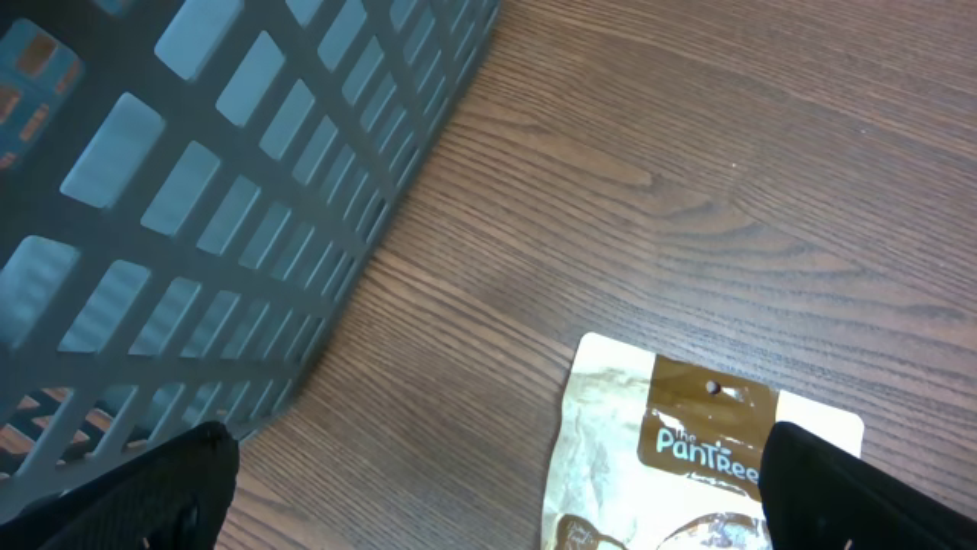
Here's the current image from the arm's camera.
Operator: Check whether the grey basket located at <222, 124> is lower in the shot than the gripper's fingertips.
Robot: No.
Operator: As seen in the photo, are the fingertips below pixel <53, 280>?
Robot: Yes.
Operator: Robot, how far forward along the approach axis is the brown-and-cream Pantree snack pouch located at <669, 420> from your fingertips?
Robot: 0.134 m.
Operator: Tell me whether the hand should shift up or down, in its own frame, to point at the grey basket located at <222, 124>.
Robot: Up.
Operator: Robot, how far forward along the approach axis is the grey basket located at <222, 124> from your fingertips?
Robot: 0.073 m.
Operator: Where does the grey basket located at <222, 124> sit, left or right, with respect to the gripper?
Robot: Left.
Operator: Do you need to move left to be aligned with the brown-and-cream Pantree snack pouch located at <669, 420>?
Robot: No.
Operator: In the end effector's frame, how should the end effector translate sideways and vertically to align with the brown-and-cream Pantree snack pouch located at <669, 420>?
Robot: Right 0.096 m; down 0.114 m.
